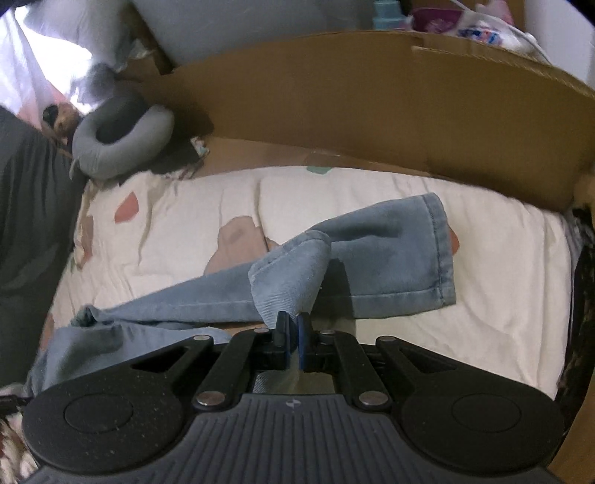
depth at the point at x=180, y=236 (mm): 460
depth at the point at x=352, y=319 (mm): 306
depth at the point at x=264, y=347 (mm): 95
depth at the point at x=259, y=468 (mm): 38
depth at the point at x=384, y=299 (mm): 293
